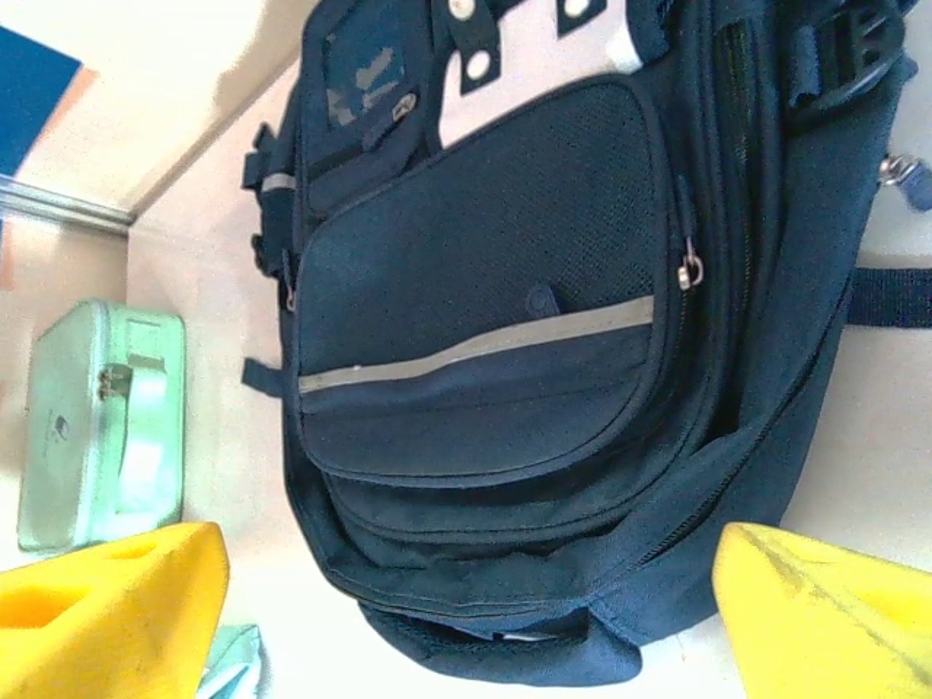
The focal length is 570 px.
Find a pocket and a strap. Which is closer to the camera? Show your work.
Pocket: pixel (492, 313), depth ≈ 24.6 cm
Strap: pixel (891, 297), depth ≈ 21.8 cm
Depths: 21.8 < 24.6
Closer to the camera: strap
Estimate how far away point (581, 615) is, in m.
0.22
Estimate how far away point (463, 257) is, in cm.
26.5
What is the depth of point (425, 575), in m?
0.26
